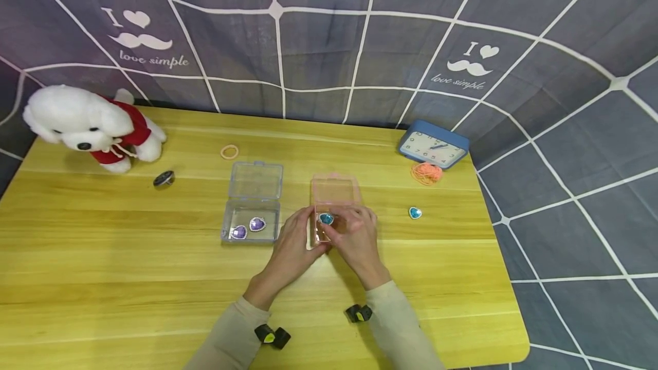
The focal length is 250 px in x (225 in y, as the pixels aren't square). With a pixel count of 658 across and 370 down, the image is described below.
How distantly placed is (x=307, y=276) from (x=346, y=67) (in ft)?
1.564

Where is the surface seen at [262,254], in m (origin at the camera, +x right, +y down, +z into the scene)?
(-0.134, 0.145, 0.467)

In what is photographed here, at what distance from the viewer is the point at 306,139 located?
24.35 inches

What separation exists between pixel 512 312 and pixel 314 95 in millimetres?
671

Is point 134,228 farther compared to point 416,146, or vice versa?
point 416,146

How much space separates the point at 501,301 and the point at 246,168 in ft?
2.091

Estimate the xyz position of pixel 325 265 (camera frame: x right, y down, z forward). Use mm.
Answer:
(-17, 178, 492)

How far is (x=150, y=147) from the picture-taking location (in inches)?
19.17

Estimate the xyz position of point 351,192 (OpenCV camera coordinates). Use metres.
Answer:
(0.042, 0.018, 0.566)

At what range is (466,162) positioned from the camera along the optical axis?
2.223 feet

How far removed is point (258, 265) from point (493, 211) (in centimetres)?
60.7

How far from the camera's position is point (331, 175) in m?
0.569

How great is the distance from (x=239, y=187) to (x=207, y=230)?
4.65 inches

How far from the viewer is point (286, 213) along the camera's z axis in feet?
1.740

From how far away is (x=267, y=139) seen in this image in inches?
23.47

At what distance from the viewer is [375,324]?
0.389 metres

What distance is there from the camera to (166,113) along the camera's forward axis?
0.574 m

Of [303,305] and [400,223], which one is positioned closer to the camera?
[303,305]

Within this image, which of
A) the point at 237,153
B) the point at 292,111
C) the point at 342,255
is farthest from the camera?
the point at 292,111

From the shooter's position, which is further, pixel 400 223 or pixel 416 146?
pixel 416 146

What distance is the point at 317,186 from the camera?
557mm

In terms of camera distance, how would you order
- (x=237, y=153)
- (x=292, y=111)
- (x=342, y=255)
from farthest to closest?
1. (x=292, y=111)
2. (x=237, y=153)
3. (x=342, y=255)

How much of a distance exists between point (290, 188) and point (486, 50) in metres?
0.503
